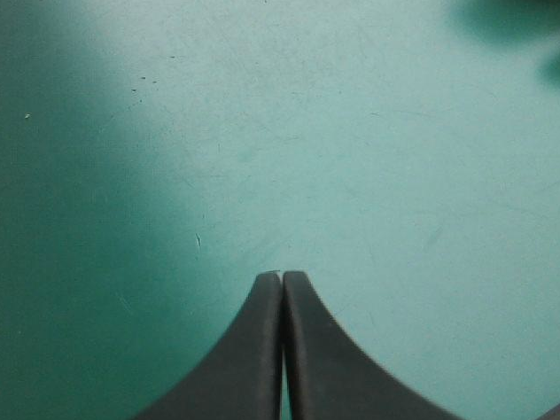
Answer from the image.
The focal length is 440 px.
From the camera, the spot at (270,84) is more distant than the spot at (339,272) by 6.8 centimetres.
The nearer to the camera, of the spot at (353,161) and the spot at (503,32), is the spot at (353,161).
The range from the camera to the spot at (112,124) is 32.2 centimetres.
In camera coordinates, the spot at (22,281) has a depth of 27.0 centimetres.
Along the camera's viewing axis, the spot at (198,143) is 31.1 centimetres out.
